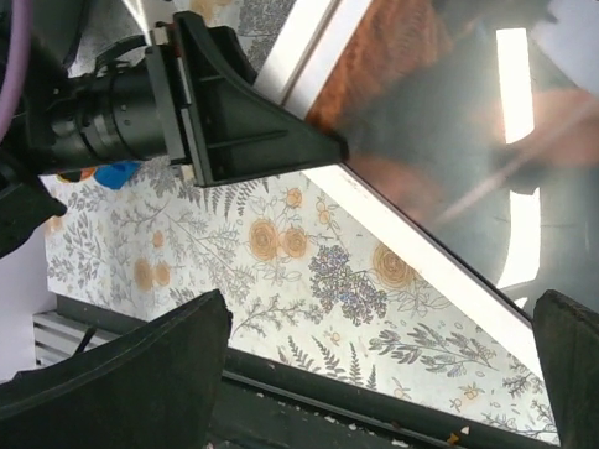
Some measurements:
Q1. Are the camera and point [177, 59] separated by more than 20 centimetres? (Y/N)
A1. Y.

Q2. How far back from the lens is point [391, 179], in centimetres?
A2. Roughly 33.4 centimetres from the viewpoint.

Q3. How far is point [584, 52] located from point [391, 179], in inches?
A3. Best guess: 5.2 inches.

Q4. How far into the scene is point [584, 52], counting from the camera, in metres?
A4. Looks like 0.265 metres.

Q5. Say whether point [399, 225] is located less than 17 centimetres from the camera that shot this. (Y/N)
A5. N.

